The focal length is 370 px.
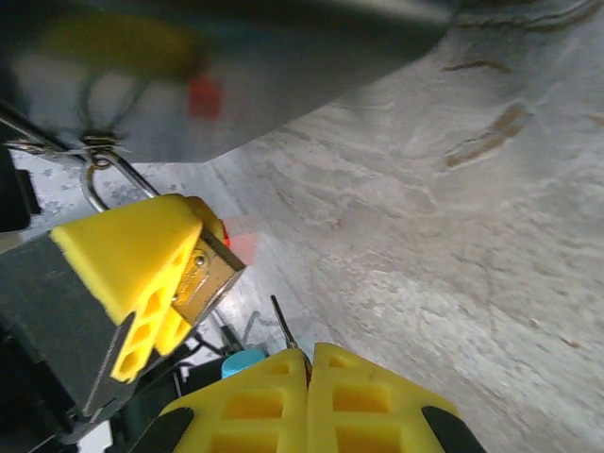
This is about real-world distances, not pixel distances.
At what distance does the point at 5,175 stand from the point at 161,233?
0.096 m

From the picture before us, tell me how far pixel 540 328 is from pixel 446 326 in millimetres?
30

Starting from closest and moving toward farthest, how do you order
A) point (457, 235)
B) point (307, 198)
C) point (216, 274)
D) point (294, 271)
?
point (457, 235) → point (216, 274) → point (307, 198) → point (294, 271)

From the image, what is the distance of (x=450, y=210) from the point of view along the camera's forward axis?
0.096m

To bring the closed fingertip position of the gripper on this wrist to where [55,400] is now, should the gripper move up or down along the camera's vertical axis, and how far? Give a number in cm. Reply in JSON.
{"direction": "down", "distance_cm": 2.3}

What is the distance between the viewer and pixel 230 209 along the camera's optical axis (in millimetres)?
340

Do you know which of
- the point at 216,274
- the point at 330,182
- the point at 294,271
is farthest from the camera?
the point at 294,271

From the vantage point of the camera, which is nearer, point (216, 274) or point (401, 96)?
point (401, 96)

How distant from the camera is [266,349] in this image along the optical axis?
33.1 centimetres

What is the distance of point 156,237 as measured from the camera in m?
0.112

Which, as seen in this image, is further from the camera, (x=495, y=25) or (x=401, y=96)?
(x=401, y=96)

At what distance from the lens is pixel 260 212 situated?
0.831 ft

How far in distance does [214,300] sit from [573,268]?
104 millimetres

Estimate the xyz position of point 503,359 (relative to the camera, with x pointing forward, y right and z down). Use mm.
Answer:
(91, 50, 33)

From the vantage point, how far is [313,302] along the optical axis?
0.200 metres

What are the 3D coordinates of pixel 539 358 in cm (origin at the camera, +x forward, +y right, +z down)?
(8.2, 5.3, 2.9)

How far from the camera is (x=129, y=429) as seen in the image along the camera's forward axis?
36.6 cm

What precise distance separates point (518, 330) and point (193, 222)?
9.5cm

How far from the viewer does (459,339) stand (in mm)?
104

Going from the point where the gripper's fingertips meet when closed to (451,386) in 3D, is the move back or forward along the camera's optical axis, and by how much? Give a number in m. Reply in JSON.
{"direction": "forward", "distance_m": 0.018}

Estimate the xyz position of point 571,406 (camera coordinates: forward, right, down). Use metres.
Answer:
(0.077, 0.057, 0.038)

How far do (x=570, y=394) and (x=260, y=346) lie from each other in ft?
0.980

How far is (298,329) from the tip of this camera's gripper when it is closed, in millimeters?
145

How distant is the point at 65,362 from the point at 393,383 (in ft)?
0.322

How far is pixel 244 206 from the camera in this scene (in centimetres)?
29.0

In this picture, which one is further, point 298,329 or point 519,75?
point 298,329

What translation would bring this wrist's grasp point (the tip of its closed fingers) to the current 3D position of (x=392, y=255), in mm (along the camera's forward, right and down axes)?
(31, 29, -26)
